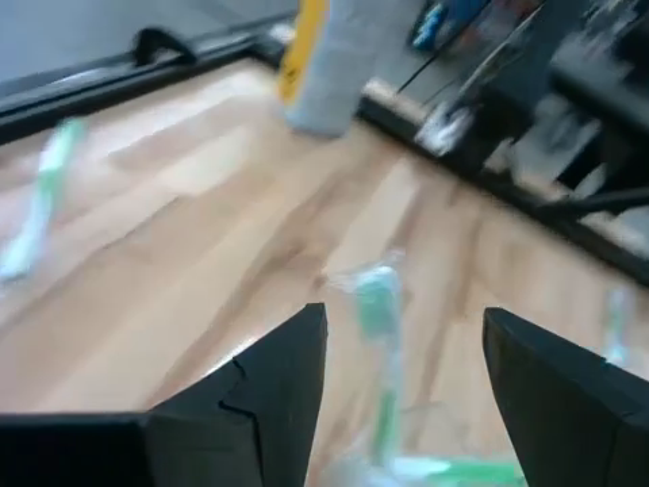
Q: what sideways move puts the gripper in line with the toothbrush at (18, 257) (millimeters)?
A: 238 millimeters left
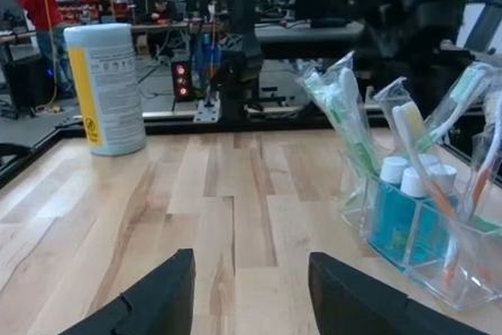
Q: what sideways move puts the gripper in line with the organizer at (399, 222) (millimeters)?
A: 169 millimeters right
